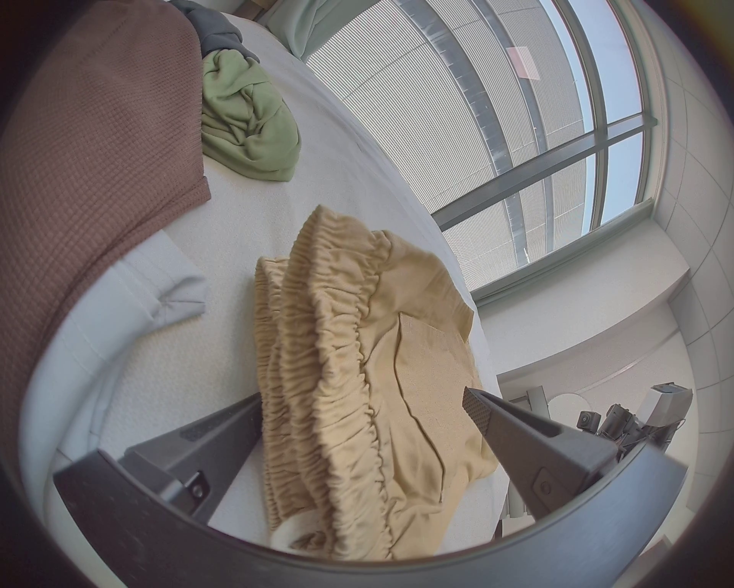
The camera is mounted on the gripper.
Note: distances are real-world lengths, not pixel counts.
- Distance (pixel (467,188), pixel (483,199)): 14.5cm.
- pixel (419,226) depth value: 55.4cm.
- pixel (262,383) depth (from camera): 7.4cm.
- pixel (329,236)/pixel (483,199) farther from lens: Pixel (483,199).
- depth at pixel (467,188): 122.0cm.
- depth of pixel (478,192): 120.8cm.
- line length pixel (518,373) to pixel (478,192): 175.4cm.
